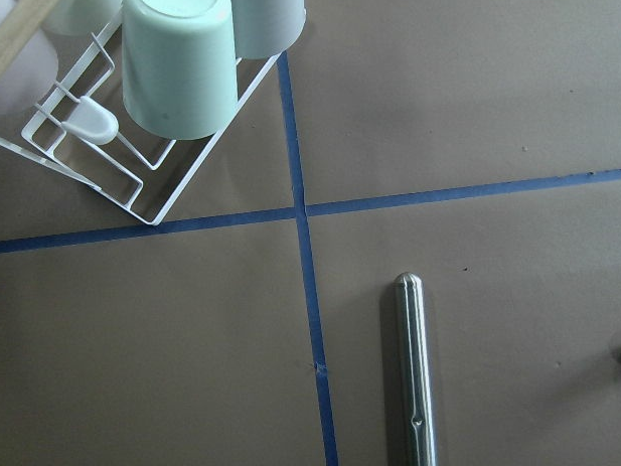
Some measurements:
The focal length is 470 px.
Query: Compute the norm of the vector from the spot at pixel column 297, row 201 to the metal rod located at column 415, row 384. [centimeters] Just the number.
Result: 17.9
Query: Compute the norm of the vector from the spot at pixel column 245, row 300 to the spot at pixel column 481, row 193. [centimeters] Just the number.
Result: 22.6
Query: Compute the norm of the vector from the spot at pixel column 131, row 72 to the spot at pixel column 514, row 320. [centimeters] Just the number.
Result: 35.4
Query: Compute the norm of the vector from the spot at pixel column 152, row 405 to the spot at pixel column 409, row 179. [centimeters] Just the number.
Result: 28.6
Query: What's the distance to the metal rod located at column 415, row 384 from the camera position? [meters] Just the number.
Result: 0.378
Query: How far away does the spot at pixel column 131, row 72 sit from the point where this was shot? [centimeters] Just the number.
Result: 27.7
